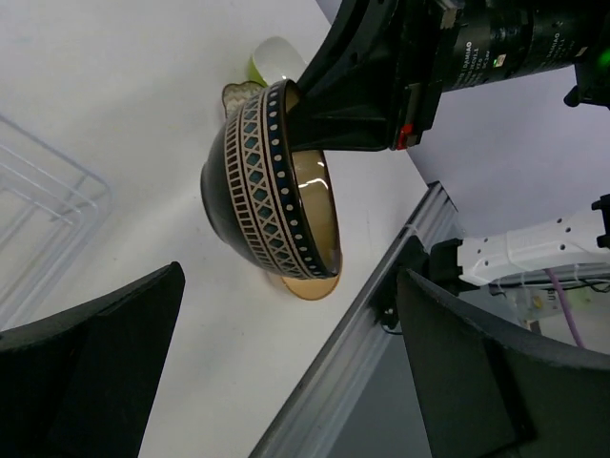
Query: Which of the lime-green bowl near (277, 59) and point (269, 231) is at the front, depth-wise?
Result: point (269, 231)
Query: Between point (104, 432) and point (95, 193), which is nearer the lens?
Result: point (104, 432)
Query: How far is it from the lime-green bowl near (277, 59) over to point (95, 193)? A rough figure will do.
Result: 13 inches
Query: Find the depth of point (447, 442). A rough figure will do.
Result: 4 inches
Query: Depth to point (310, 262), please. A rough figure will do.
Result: 7 inches
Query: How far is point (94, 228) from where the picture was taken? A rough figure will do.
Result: 16 inches
